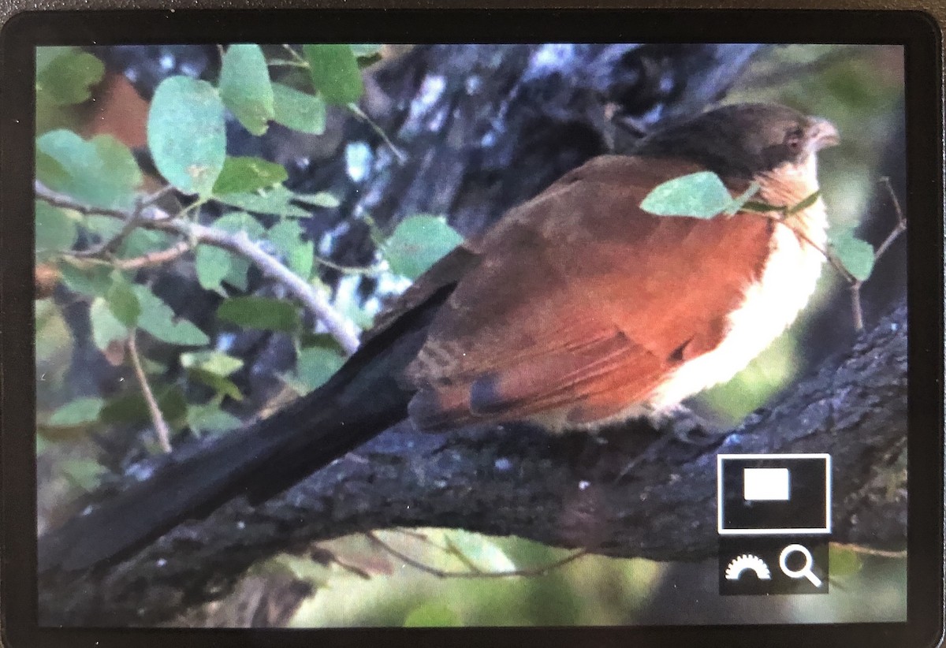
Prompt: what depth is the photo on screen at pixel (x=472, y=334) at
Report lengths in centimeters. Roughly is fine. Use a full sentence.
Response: The photo on screen at pixel (x=472, y=334) has a depth from the camera of 6 centimeters.

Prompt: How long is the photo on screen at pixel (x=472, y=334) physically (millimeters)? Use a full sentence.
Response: Based on the photo, the length of the photo on screen at pixel (x=472, y=334) is estimated at 68 millimeters.

